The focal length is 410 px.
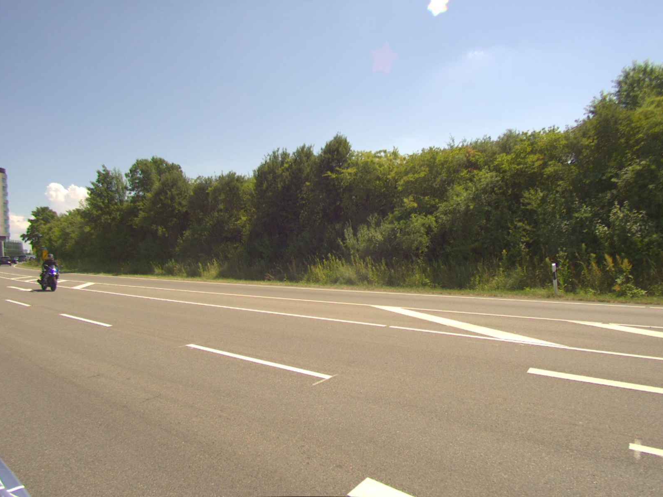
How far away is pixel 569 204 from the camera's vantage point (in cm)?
1631

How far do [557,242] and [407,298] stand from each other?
21.4ft

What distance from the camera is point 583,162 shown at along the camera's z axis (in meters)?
16.8

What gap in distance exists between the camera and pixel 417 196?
19.7 meters

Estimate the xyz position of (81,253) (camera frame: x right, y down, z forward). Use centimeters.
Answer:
(-3033, 57, 4871)

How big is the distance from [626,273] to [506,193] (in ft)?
24.3

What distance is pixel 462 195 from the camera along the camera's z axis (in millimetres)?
18189

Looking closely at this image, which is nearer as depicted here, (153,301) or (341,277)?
(153,301)

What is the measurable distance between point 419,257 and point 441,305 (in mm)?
7497

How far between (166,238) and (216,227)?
6732 mm

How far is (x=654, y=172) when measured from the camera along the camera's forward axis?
49.9 feet

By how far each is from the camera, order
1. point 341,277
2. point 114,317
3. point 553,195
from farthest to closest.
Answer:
point 341,277 → point 553,195 → point 114,317

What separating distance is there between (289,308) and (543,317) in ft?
20.1

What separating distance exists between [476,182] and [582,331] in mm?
14456

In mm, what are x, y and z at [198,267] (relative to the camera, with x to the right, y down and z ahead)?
(-9491, 1348, 29065)

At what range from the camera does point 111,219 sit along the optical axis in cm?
3931

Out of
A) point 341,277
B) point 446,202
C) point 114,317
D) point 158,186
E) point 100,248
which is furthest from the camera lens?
point 100,248

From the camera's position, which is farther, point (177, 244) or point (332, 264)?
point (177, 244)

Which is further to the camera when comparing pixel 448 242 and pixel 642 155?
pixel 448 242

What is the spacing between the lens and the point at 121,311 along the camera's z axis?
11.1 metres

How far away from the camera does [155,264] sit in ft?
109

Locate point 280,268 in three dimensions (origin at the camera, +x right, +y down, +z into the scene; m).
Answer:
(-3.06, 1.17, 24.60)

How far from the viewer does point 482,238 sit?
17455mm
